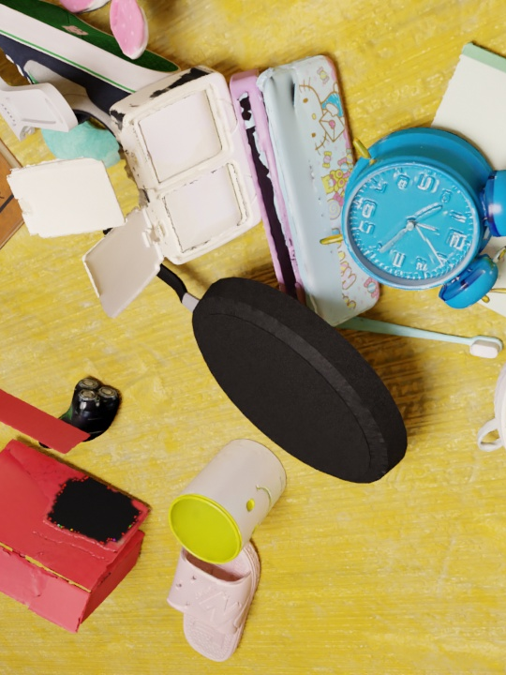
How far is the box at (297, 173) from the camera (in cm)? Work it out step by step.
Edges: (279, 65), (340, 324)
Actual size ≈ 21.4 cm
Apparent size = √((340 − 279)² + (324 − 65)²) = 266 px
Focal length ≈ 860 px
Depth = focal length × actual size / apparent size = 860 × 21.4 / 266 = 69.2 cm
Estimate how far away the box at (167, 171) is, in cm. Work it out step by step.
Edges: (25, 221), (229, 88)
Actual size ≈ 19.2 cm
Apparent size = √((229 − 25)² + (221 − 88)²) = 244 px
Depth = focal length × actual size / apparent size = 860 × 19.2 / 244 = 67.7 cm
